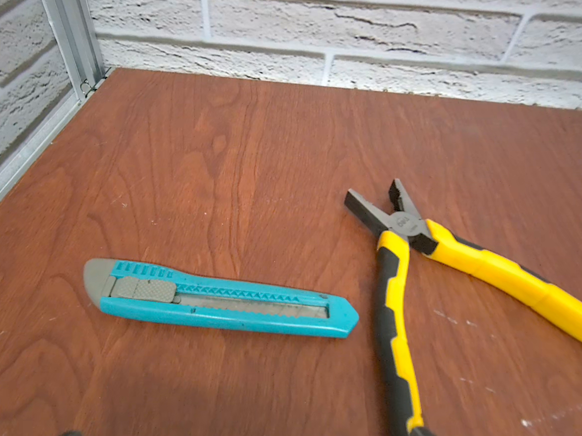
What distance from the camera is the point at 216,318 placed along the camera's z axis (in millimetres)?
173

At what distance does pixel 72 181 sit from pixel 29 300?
0.108m

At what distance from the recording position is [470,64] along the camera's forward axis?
408mm

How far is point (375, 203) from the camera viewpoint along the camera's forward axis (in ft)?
0.884

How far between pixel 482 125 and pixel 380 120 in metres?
0.100

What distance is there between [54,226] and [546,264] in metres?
0.342

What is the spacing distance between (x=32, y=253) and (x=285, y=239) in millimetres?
173

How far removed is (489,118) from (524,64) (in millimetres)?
78

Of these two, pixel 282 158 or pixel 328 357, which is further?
pixel 282 158

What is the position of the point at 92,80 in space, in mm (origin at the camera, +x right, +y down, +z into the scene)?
(-252, -162, 408)

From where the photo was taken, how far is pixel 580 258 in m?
0.254

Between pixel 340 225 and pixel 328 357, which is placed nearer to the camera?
pixel 328 357

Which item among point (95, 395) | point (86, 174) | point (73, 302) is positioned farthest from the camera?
point (86, 174)

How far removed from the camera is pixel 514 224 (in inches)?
10.71

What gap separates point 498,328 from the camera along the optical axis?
0.677 ft

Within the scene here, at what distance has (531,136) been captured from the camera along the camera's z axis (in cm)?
36.4

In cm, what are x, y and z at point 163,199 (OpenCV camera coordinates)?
(-10.0, -1.3, 25.0)

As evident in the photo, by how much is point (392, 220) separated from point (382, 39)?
245 mm

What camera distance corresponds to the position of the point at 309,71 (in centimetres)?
42.2

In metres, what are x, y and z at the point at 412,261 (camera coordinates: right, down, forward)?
(0.079, 0.029, 0.233)

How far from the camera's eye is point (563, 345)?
204 millimetres

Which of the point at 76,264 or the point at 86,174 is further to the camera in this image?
the point at 86,174

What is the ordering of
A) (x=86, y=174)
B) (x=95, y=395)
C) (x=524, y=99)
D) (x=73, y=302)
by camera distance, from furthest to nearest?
(x=524, y=99) > (x=86, y=174) > (x=73, y=302) > (x=95, y=395)
